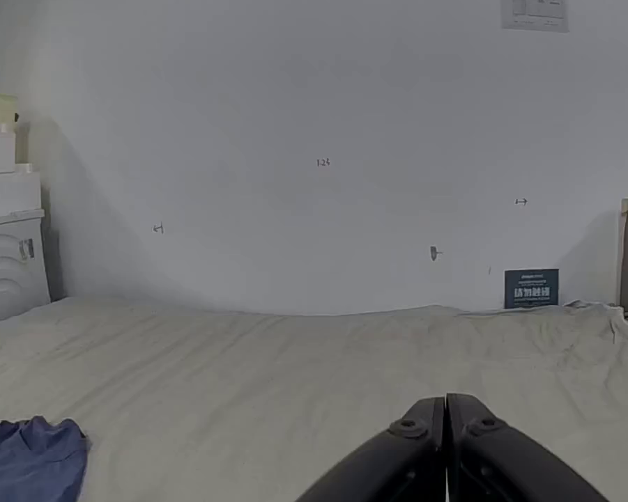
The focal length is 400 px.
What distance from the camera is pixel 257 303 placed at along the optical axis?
135.6 centimetres

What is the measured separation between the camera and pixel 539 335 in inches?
32.57

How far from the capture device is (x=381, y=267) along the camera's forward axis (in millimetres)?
1213

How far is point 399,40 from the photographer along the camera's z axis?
1.090 metres

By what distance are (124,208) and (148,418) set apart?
1033 mm

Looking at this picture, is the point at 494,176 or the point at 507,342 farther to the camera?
the point at 494,176

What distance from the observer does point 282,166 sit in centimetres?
125.9

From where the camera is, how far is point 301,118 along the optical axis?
47.95 inches

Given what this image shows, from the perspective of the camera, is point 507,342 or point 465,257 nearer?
point 507,342

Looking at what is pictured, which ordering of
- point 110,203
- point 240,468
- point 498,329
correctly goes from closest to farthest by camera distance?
point 240,468
point 498,329
point 110,203

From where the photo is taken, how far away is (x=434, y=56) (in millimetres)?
1068

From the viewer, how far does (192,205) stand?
1379 millimetres

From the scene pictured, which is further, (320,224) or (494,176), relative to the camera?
(320,224)

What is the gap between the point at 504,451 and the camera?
68 millimetres

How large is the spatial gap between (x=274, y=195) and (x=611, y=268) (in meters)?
1.117

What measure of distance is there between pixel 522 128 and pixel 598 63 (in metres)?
0.351

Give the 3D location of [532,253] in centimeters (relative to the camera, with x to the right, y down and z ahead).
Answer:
(65.7, 1.4, 107.0)

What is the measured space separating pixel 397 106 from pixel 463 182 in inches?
12.08

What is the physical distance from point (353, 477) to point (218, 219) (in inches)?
52.59

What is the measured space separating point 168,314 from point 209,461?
806 millimetres

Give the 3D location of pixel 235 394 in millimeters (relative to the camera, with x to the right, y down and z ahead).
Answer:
(-162, 269, 739)

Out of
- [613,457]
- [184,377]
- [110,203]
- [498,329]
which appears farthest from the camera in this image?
[110,203]

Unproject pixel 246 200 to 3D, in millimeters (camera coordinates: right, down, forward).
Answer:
(-227, -162, 1313)
